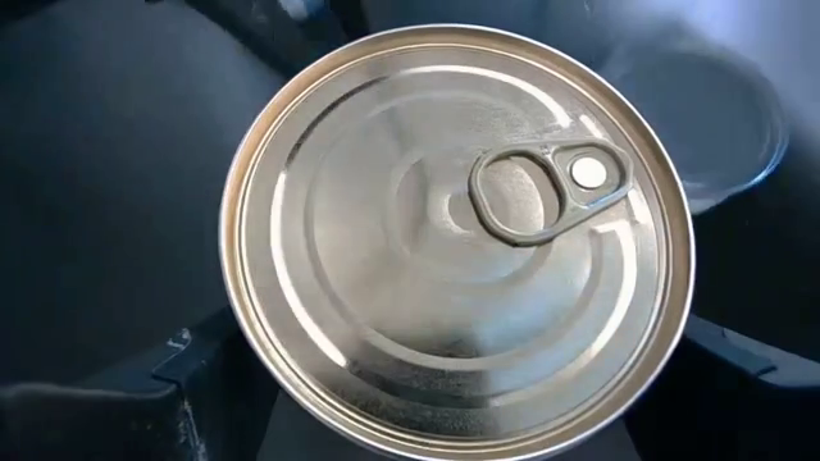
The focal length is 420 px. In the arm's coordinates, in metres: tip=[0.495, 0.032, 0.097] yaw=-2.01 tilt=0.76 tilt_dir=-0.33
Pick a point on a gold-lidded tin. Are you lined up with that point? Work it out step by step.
Gold-lidded tin: at (458, 237)
Spot straight below the gripper: (452, 302)
Error right in the picture ≈ 0.001 m
Error up in the picture ≈ 0.004 m
Picture right, in the arm's axes = (cos(yaw), sin(yaw)) = (cos(-2.01), sin(-2.01)) = (-0.425, -0.905)
Picture up, in the arm's axes = (-sin(yaw), cos(yaw)) = (0.905, -0.425)
Move = error right × picture right + error up × picture up = 0.001 × (-0.425, -0.905) + 0.004 × (0.905, -0.425) = (0.003, -0.003) m
Target = tip + move = (0.495, 0.032) + (0.003, -0.003) = (0.498, 0.029) m
Length of the move = √(0.003² + (-0.003)²) = 0.004 m
Lined up (within 0.02 m)? 0.004 < 0.02, so yes
